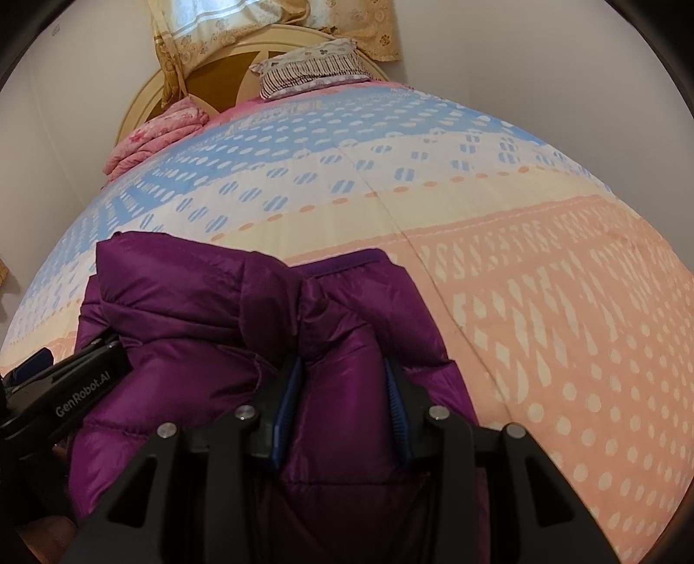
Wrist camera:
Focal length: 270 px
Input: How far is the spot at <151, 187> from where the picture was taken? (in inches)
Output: 17.6 in
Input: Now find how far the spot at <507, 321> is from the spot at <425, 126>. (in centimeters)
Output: 35.9 cm
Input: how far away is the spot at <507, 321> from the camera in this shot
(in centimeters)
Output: 12.5 cm
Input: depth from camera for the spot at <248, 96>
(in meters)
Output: 1.098 m
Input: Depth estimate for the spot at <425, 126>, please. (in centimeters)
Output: 33.8 cm
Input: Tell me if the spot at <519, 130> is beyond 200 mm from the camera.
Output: Yes
